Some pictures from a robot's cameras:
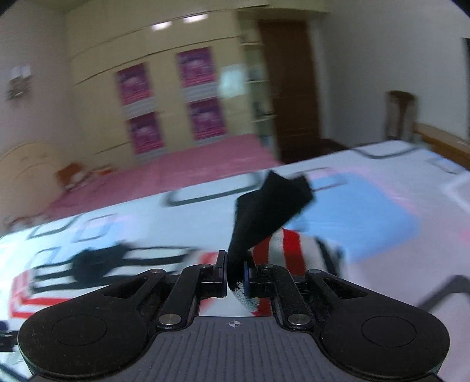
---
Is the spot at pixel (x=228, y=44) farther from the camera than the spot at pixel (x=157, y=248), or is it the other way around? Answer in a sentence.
Given the spot at pixel (x=228, y=44) and the spot at pixel (x=157, y=248), the farther one from the lens is the spot at pixel (x=228, y=44).
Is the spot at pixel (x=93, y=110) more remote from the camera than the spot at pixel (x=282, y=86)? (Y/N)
N
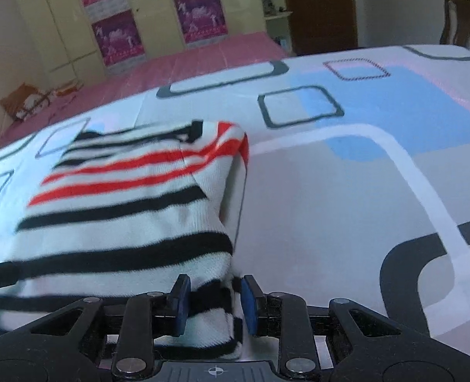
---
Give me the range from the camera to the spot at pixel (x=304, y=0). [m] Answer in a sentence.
The spot at pixel (x=304, y=0) appears at a camera distance of 2.58 metres.
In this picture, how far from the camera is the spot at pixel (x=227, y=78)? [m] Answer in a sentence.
Seen from the camera, the spot at pixel (x=227, y=78) lies at a depth of 0.53 metres.
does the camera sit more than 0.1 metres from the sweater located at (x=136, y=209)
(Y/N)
Y
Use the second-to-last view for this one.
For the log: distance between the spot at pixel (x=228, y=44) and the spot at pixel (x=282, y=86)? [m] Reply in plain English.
Straight-line distance, the spot at pixel (x=228, y=44) to the spot at pixel (x=282, y=86): 1.09 metres.
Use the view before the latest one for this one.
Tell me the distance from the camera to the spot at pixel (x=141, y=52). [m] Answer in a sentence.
From the look of it, the spot at pixel (x=141, y=52) is 1.93 metres from the camera.
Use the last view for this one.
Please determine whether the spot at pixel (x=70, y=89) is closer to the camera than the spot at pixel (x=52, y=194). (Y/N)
N
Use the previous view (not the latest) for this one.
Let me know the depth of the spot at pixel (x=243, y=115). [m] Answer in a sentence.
Along the camera's viewing axis, the spot at pixel (x=243, y=115) is 2.52 metres out.
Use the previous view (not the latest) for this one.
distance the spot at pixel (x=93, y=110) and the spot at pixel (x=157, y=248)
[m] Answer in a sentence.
Measured in 3D, the distance from the spot at pixel (x=93, y=110) to the spot at pixel (x=157, y=248) is 2.67 metres.
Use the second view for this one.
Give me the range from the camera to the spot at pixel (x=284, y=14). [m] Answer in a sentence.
From the look of it, the spot at pixel (x=284, y=14) is 2.48 metres from the camera.
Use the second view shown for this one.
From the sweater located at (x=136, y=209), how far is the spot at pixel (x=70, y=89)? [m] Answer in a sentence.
A string stretched from the sweater located at (x=136, y=209) to the spot at pixel (x=70, y=89) would measure 2.63 metres.
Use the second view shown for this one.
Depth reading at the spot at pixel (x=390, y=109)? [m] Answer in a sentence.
The spot at pixel (x=390, y=109) has a depth from the camera of 0.35 metres.
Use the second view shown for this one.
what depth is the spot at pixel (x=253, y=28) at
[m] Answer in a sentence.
From the lens, the spot at pixel (x=253, y=28) is about 2.36 metres away.
